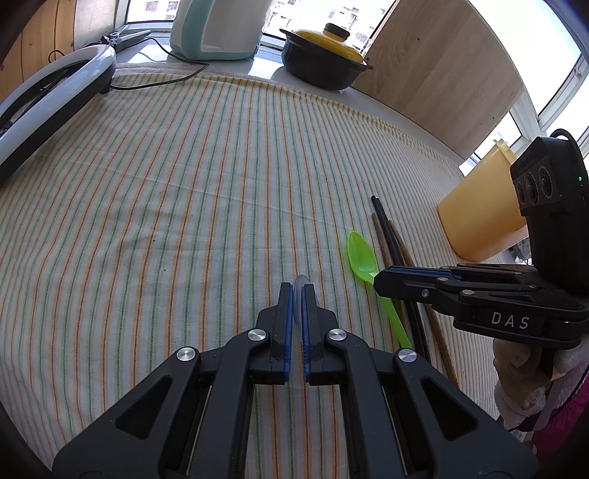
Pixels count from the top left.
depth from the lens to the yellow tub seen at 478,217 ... 21 cm
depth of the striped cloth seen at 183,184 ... 14 cm
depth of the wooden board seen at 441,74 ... 38 cm
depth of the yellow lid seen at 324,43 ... 28 cm
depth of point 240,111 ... 21 cm
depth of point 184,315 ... 10 cm
